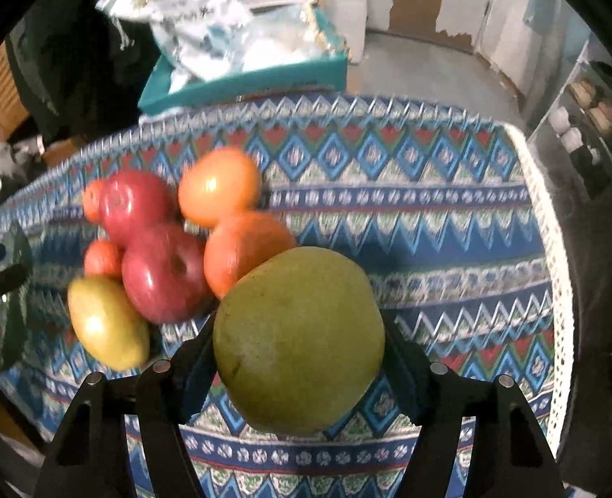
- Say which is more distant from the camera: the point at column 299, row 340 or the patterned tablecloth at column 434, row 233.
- the patterned tablecloth
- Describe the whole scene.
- A black gripper reaches over a table covered with a blue patterned cloth, with a large round green fruit between its fingers. Red, orange and yellow fruits are clustered to the left. Behind the table there is a teal box holding clear plastic packaging.
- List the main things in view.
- Red fruits, orange fruits, yellow fruit, large green fruit, patterned tablecloth, teal box, plastic packaging, black gripper fingers
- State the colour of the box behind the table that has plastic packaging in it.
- The box is teal.
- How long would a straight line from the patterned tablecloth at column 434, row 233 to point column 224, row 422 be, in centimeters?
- approx. 22.2 centimetres
